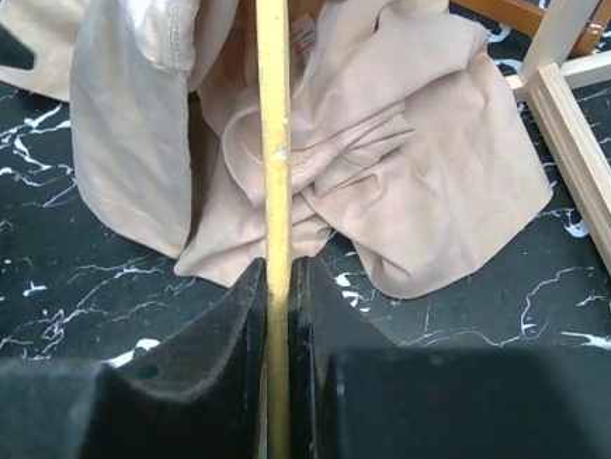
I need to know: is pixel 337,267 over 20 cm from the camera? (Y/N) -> Y
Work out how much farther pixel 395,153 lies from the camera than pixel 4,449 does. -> 33.8 cm
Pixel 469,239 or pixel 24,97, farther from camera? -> pixel 24,97
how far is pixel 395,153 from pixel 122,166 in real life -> 17.4 cm
